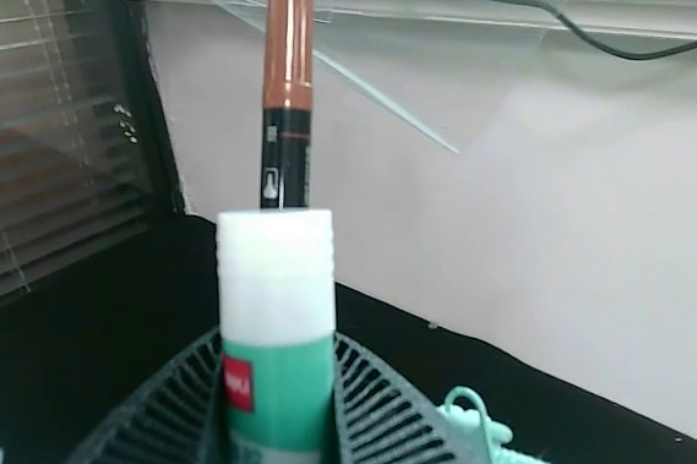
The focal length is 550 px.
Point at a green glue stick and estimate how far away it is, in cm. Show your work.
Location: (276, 280)
Edge pixels: (225, 379), (332, 376)
Apparent size = √((332 − 225)² + (379 − 376)²) = 107 px
Actual size ≈ 2.0 cm
Depth = focal length × actual size ÷ apparent size = 550 × 2.0 ÷ 107 = 10.3 cm
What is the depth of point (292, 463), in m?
0.10
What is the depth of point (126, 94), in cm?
75.9
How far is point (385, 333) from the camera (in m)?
0.60
